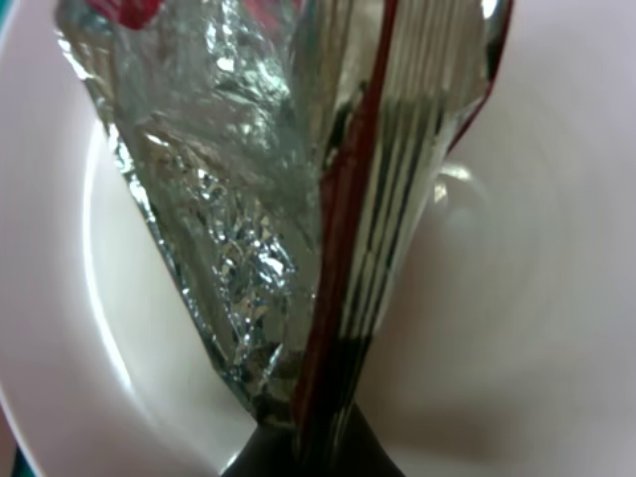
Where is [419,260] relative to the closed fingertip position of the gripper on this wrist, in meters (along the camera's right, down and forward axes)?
(0.025, -0.029, 0.005)

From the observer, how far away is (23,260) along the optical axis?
0.09m

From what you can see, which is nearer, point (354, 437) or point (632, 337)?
point (354, 437)

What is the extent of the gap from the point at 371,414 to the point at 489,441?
27 mm

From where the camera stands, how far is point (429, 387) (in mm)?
102

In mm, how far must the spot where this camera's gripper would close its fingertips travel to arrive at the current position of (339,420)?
26

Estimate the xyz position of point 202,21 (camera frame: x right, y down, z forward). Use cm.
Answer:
(-2.6, -4.8, 9.4)

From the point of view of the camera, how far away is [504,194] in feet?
0.32

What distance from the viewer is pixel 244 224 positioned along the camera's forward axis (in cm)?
9.3

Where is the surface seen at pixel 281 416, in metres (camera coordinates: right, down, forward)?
(-0.006, 0.030, 0.072)

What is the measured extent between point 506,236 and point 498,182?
0.01 metres

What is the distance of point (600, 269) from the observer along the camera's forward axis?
0.307 feet

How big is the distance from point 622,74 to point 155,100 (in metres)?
0.10

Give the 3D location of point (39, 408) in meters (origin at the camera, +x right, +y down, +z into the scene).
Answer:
(-0.059, 0.036, 0.090)

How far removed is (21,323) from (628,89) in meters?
0.14

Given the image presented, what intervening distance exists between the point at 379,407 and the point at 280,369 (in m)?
0.03

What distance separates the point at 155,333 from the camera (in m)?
0.10

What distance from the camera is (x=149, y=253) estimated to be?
0.10 meters

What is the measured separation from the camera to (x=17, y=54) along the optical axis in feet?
0.28

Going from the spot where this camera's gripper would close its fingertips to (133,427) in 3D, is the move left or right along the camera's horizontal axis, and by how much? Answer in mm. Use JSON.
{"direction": "left", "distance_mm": 41}

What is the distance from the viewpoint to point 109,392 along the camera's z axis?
0.319ft

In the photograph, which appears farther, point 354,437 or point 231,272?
point 231,272
